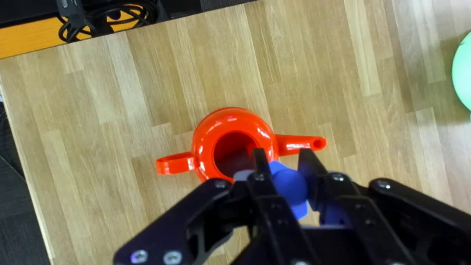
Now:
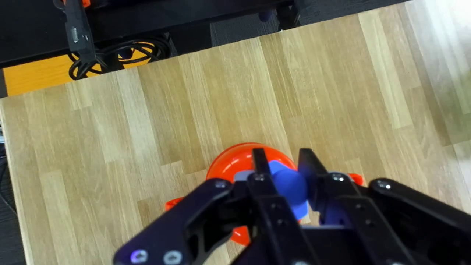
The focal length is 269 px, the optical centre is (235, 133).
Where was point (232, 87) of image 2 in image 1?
[217, 53]
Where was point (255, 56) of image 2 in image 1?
[240, 24]
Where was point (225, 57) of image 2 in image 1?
[211, 24]
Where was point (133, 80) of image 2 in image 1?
[122, 45]
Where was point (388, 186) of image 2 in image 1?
on the gripper
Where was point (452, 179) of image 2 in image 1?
[411, 142]
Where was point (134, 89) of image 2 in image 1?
[124, 54]
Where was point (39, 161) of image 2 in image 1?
[38, 121]
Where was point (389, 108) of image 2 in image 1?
[362, 76]
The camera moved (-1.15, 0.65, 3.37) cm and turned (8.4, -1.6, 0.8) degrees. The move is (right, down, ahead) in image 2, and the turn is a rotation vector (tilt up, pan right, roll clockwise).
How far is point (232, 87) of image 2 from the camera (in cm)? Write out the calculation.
In image 1: (217, 53)
Lens distortion: small
Corrected for the turn = (217, 53) rotated by (-8.4, 1.6, -0.8) degrees = (224, 95)
Shift in x = 224 - 232 = -8 px, too small to triangulate
Depth: about 35.2 cm
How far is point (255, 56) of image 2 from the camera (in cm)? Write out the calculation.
In image 1: (240, 24)
Lens distortion: small
Corrected for the turn = (240, 24) rotated by (-8.4, 1.6, -0.8) degrees = (246, 67)
Shift in y = 67 - 56 = 11 px
Pixels from centre = 67 - 133 = -66 px
Depth = (focal length * move down - pixels from centre * move ahead) / shift = (269 * 0.65 - (-66) * 3.37) / 11 = (174.85 - (-222.42)) / 11 = 397.27 / 11 = 36.1 cm
